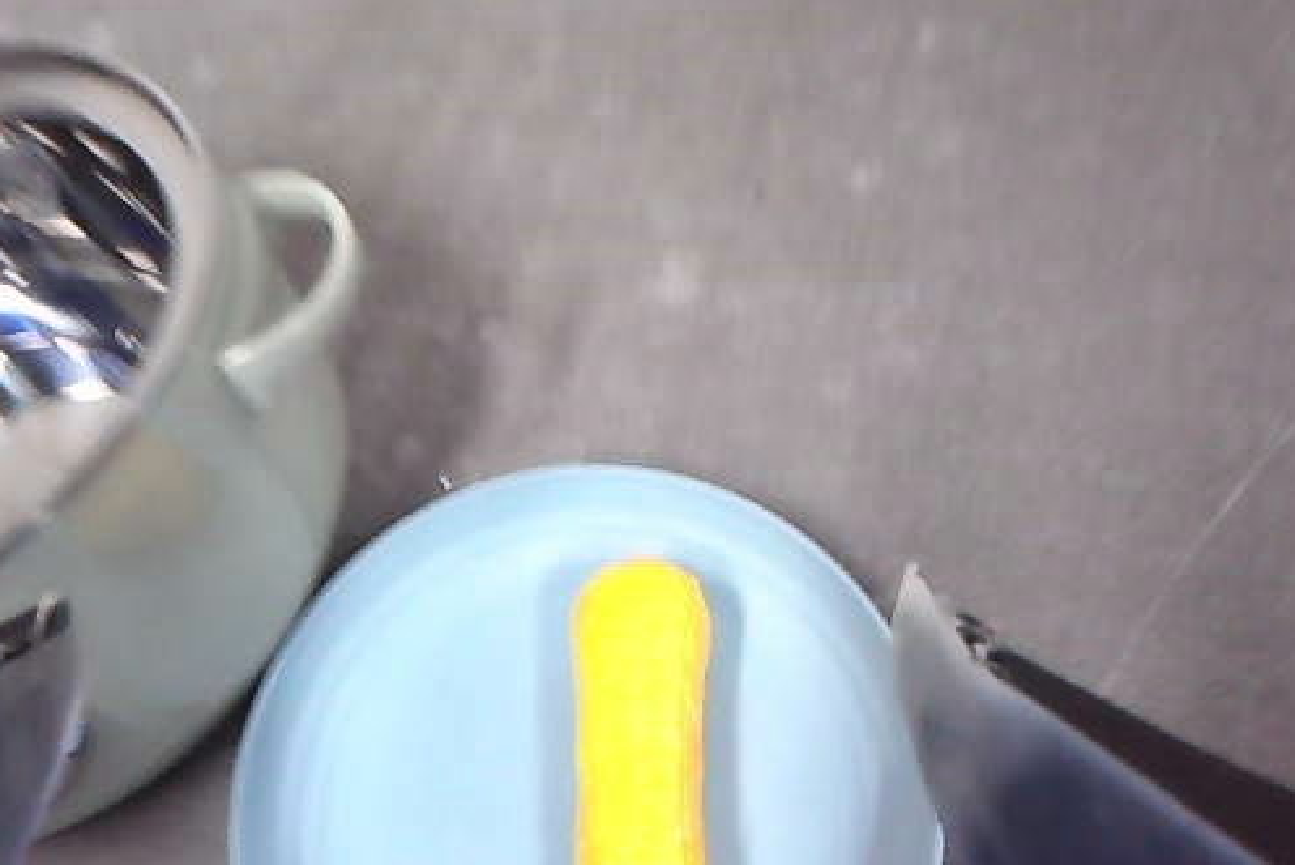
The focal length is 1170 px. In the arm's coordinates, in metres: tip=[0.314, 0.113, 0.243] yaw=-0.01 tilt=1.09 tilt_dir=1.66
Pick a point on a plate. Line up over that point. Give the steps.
Plate: pixel (403, 793)
Spot straight below the gripper: below the image
Gap right in the image ≈ -0.068 m
Gap up in the image ≈ 0.077 m
Image right, in the arm's axes = (cos(yaw), sin(yaw)) = (cos(-0.01), sin(-0.01)) = (1.000, -0.010)
Image up, in the arm's axes = (-sin(yaw), cos(yaw)) = (0.010, 1.000)
Move = gap right · image right + gap up · image up = -0.068 · (1.000, -0.010) + 0.077 · (0.010, 1.000) = (-0.067, 0.078) m
Target = tip + move = (0.314, 0.113) + (-0.067, 0.078) = (0.247, 0.191) m
Length of the move = √((-0.067)² + 0.078²) = 0.103 m
Already lined up (within 0.02 m)? 0.103 ≥ 0.02, so no
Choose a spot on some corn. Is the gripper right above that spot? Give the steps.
Corn: pixel (640, 615)
Spot straight below the gripper: below the image
Gap right in the image ≈ 0.010 m
Gap up in the image ≈ 0.109 m
Image right, in the arm's axes = (cos(yaw), sin(yaw)) = (cos(-0.01), sin(-0.01)) = (1.000, -0.010)
Image up, in the arm's axes = (-sin(yaw), cos(yaw)) = (0.010, 1.000)
Move = gap right · image right + gap up · image up = 0.010 · (1.000, -0.010) + 0.109 · (0.010, 1.000) = (0.011, 0.109) m
Target = tip + move = (0.314, 0.113) + (0.011, 0.109) = (0.325, 0.222) m
Length of the move = √(0.011² + 0.109²) = 0.110 m
Lined up (within 0.02 m)? 0.110 ≥ 0.02, so no
